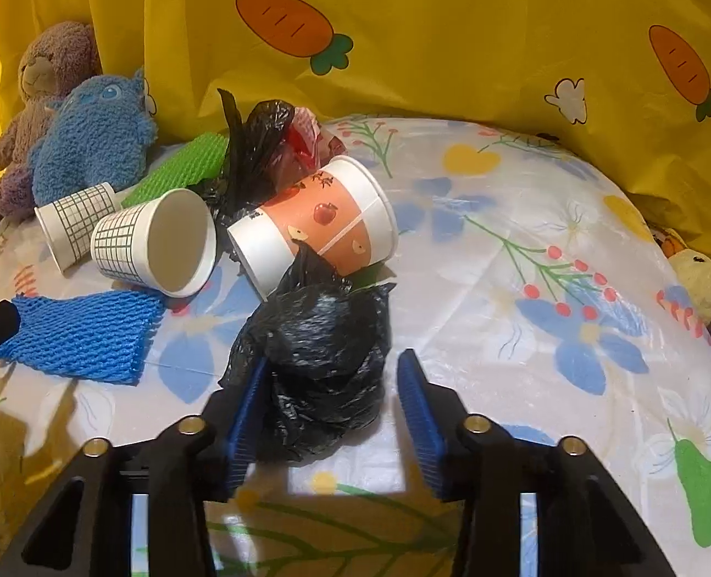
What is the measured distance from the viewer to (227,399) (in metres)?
0.086

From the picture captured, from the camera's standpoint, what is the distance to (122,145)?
1.003ft

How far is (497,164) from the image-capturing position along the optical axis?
1.013 feet

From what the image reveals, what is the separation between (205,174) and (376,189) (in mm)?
203

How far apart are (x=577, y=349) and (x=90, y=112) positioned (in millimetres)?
530

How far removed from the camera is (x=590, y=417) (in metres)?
0.140

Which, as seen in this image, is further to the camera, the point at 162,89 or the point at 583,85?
the point at 162,89

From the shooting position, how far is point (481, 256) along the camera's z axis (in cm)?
22.9

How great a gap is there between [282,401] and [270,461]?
0.044 metres

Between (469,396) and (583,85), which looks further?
(583,85)

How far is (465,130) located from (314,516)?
39.4cm

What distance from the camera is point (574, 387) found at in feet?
0.504

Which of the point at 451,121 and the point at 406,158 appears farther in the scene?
the point at 451,121

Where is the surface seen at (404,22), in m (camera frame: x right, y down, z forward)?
(0.060, -0.294, 0.289)

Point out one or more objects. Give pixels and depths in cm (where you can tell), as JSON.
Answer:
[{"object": "small yellow toy", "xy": [703, 277]}, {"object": "crumpled black plastic bag", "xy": [324, 354], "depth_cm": 10.9}]

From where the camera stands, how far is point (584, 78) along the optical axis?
0.257m

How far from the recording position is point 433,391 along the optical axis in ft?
0.317

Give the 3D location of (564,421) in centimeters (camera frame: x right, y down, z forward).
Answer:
(10.8, 6.8, 14.1)
